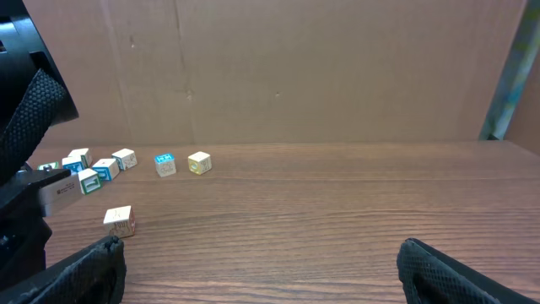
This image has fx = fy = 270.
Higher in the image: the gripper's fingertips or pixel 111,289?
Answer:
the gripper's fingertips
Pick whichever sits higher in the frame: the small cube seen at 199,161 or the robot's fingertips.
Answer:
the small cube seen at 199,161
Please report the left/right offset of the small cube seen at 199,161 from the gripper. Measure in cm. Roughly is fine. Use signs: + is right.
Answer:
-13
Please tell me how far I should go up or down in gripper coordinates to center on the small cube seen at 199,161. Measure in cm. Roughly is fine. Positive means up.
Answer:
-15
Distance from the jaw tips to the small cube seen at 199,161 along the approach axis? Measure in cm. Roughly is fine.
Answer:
37
